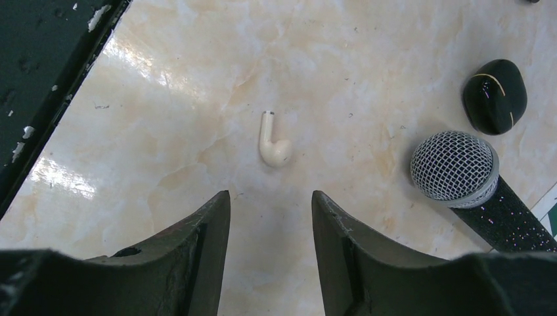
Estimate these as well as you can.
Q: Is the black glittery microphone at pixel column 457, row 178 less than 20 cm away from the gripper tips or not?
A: yes
